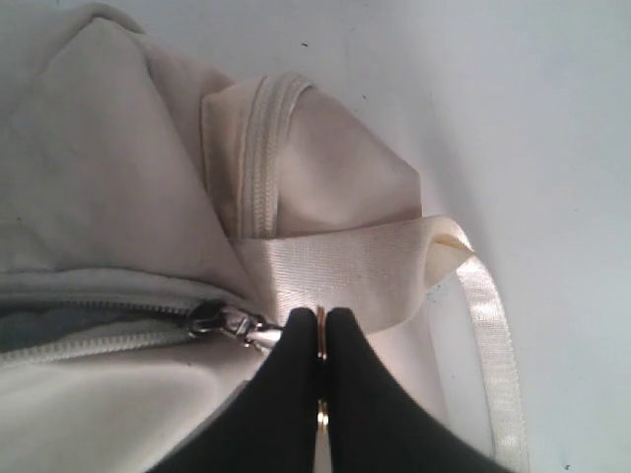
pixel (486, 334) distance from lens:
27.9 centimetres.
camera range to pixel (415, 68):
25.6 centimetres.
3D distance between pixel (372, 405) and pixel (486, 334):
22.5 centimetres.
